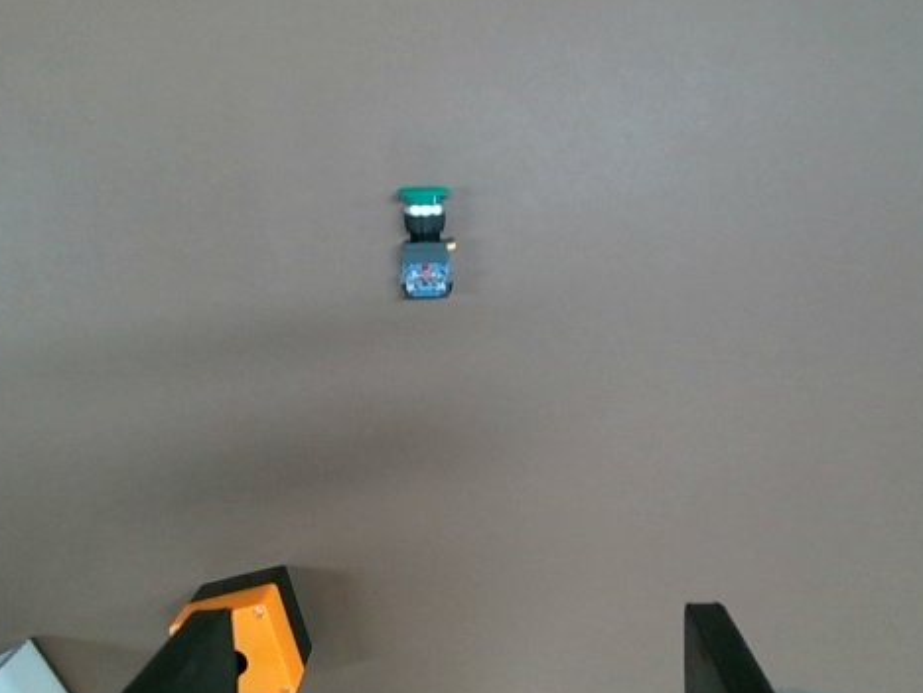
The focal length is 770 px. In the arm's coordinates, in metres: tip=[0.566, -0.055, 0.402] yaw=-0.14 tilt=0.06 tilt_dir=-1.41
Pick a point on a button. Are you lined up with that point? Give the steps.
Button: at (425, 243)
Spot straight below the gripper: (481, 326)
Gap right in the image: about -0.039 m
Gap up in the image: about 0.063 m
Image right, in the arm's axes = (cos(yaw), sin(yaw)) = (cos(-0.14), sin(-0.14)) = (0.990, -0.140)
Image up, in the arm's axes = (-sin(yaw), cos(yaw)) = (0.140, 0.990)
Move = gap right * image right + gap up * image up = -0.039 * (0.990, -0.140) + 0.063 * (0.140, 0.990) = (-0.030, 0.068) m
Target = tip + move = (0.566, -0.055) + (-0.030, 0.068) = (0.536, 0.013) m
Length of the move = sqrt((-0.030)^2 + 0.068^2) = 0.074 m
Lined up (within 0.02 m)? 0.074 >= 0.02, so no
